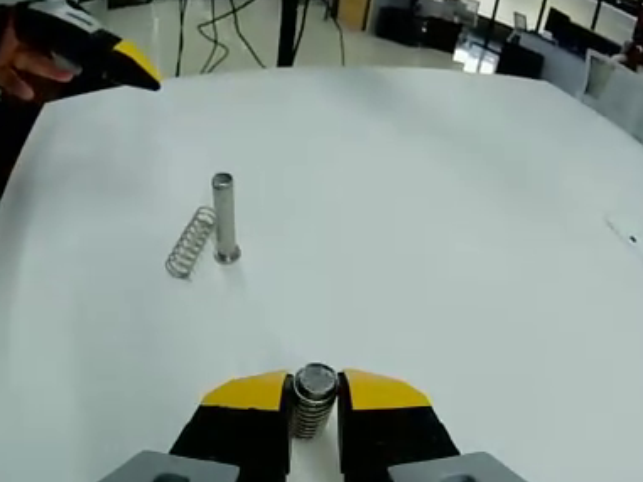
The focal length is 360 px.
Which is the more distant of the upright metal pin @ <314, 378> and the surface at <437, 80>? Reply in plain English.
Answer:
Comparing the surface at <437, 80> and the upright metal pin @ <314, 378>, the more distant object is the surface at <437, 80>.
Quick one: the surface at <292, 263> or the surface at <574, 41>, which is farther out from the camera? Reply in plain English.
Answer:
Given the surface at <574, 41> and the surface at <292, 263>, the farther one from the lens is the surface at <574, 41>.
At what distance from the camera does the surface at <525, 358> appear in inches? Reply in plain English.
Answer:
Looking through the camera, the surface at <525, 358> is about 7.3 in away.
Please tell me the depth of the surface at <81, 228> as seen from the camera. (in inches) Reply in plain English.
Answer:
The distance between the lens and the surface at <81, 228> is 8.5 in.
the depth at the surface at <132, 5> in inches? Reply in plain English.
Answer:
Along the camera's viewing axis, the surface at <132, 5> is 158.5 in out.
